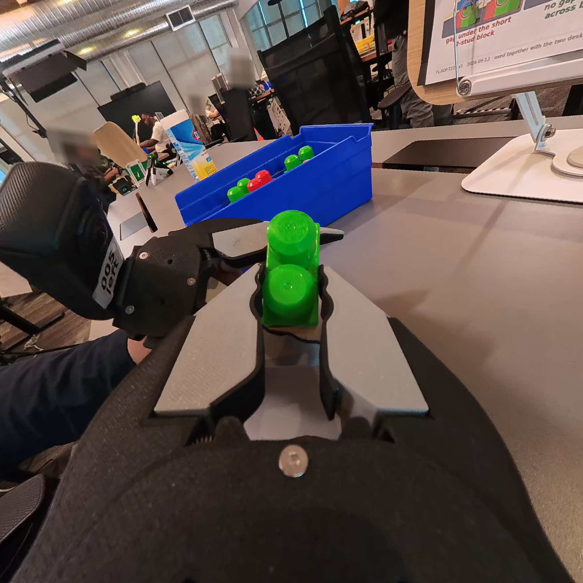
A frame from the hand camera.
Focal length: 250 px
Looking through the camera, the spot at pixel 569,401 is about 0.144 m away.
In this photo, of the spot at pixel 91,537 and the spot at pixel 460,259, the more distant one is the spot at pixel 460,259.
Given the spot at pixel 36,299 and the spot at pixel 398,65, the farther one from the lens is the spot at pixel 36,299.
In the real scene, the spot at pixel 460,259 and the spot at pixel 398,65 are separated by 2.462 m, point to point.
Looking through the camera, the spot at pixel 353,377 is about 0.071 m away.
The segment joining the spot at pixel 353,377 and the spot at pixel 7,55 has a length of 6.831 m.
Measured from the camera, the spot at pixel 7,55 is 3.814 m away.
